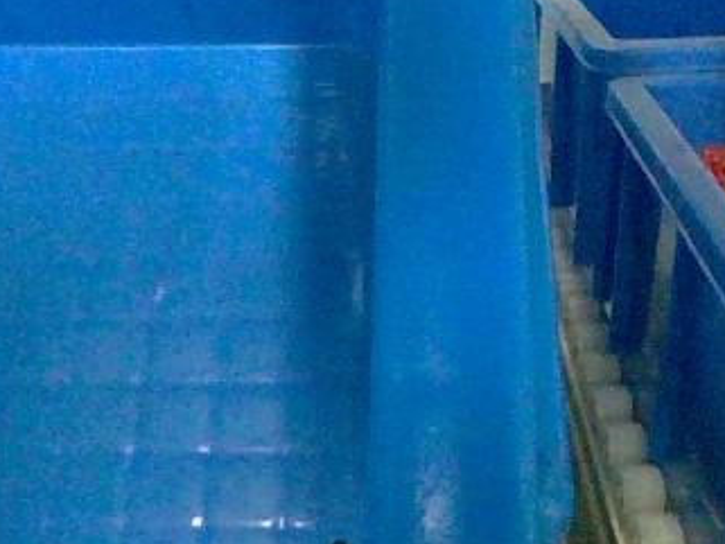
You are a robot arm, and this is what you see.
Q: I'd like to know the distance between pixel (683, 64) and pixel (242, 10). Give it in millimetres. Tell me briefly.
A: The vector from pixel (683, 64) to pixel (242, 10) has a length of 311mm.
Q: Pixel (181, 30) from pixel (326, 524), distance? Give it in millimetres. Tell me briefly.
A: Pixel (181, 30) and pixel (326, 524) are 176mm apart.
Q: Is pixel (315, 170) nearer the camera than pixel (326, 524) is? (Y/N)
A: N
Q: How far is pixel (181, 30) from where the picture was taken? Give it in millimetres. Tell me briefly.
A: Pixel (181, 30) sits 315mm from the camera.
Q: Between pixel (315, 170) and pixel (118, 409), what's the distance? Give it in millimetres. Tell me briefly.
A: The estimated distance from pixel (118, 409) to pixel (315, 170) is 99mm.
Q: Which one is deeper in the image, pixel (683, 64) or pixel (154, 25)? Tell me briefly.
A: Seen from the camera, of pixel (154, 25) and pixel (683, 64) the further one is pixel (683, 64).
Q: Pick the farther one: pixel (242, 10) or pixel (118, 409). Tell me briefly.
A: As for pixel (242, 10) and pixel (118, 409), the farther away is pixel (242, 10).
